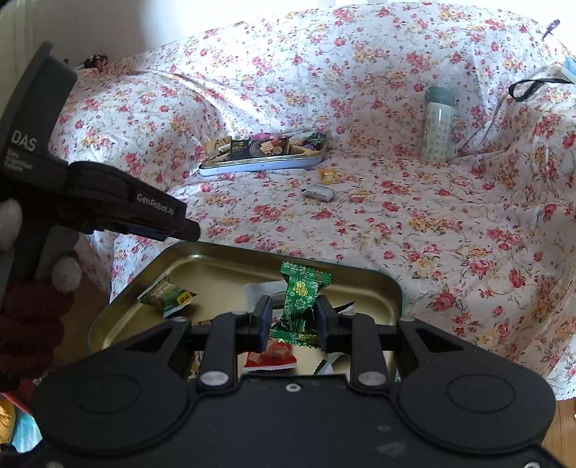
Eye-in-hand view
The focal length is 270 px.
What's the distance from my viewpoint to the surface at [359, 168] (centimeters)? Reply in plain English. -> The estimated depth of the surface at [359, 168] from the camera is 54.3 centimeters.
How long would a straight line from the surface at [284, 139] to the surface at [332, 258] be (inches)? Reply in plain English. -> Measured in 3D, the distance from the surface at [284, 139] to the surface at [332, 258] is 14.4 inches.
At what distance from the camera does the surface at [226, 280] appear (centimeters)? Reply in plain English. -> The camera is separated from the surface at [226, 280] by 32.6 centimeters.
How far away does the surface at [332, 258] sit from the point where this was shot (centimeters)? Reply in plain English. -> In camera coordinates, the surface at [332, 258] has a depth of 31.2 centimeters.
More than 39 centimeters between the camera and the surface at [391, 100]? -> Yep.
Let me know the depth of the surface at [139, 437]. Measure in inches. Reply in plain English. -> The camera sees the surface at [139, 437] at a depth of 1.3 inches.
